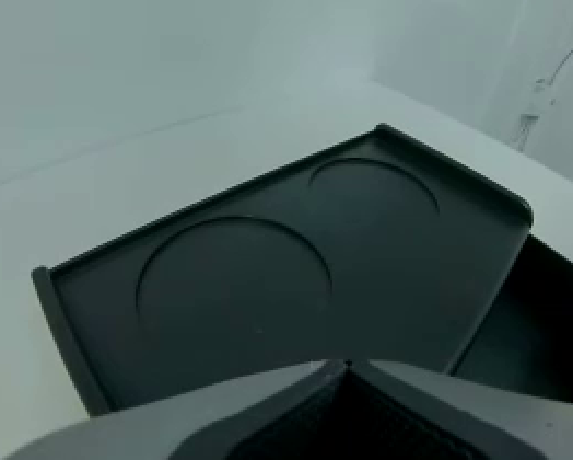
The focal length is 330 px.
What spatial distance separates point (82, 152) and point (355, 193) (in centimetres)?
29.6

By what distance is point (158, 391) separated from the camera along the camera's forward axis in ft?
0.337

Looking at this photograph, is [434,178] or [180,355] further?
[434,178]

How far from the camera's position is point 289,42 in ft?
1.358

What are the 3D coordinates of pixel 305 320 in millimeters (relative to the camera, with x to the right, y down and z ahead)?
(7, 36, 129)

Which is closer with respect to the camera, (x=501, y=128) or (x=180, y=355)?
(x=180, y=355)

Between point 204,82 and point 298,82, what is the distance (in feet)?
0.515

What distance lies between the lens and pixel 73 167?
0.310 meters

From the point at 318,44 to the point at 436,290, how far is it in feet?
1.417

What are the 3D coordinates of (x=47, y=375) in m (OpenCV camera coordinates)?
(-0.142, 0.086, 0.171)

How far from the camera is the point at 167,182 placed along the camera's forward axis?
30.5cm

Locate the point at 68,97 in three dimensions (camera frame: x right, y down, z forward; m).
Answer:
(-0.214, -0.123, 0.284)

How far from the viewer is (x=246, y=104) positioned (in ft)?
1.421

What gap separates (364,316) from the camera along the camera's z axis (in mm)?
131

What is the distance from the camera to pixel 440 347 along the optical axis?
12.0 centimetres

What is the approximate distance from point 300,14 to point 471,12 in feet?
1.904

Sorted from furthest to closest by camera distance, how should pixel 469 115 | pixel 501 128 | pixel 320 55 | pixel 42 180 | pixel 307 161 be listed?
pixel 501 128, pixel 469 115, pixel 320 55, pixel 42 180, pixel 307 161

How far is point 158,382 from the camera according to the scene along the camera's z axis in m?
0.105

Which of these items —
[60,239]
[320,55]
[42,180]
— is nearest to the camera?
[60,239]

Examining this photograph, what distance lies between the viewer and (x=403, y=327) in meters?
0.127

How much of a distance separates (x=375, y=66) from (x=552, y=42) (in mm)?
1399

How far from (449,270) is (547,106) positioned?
186.4cm

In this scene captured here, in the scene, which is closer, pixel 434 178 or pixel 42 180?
pixel 434 178
